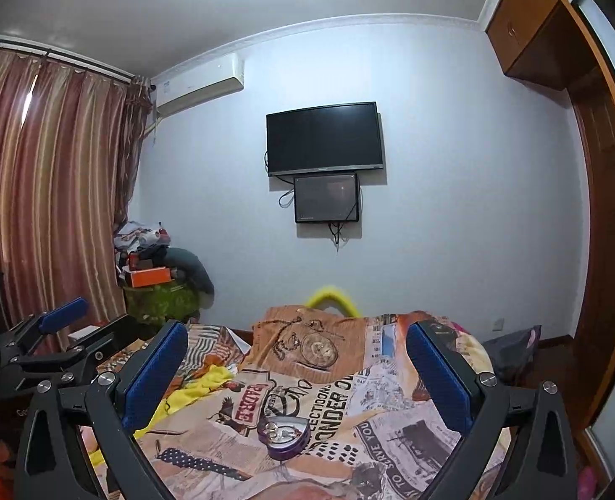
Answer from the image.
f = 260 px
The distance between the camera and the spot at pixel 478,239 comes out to 5 feet.
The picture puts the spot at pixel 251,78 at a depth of 5 feet.
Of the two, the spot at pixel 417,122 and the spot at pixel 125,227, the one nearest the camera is the spot at pixel 417,122.
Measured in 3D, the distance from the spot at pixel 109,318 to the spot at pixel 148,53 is 7 feet.
